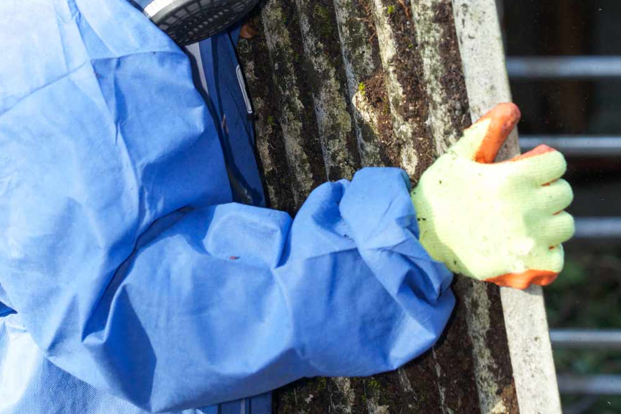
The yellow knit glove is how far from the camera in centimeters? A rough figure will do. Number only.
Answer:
74
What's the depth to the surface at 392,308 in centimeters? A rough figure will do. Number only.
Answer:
76
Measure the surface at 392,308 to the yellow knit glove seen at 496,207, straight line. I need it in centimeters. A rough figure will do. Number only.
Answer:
11
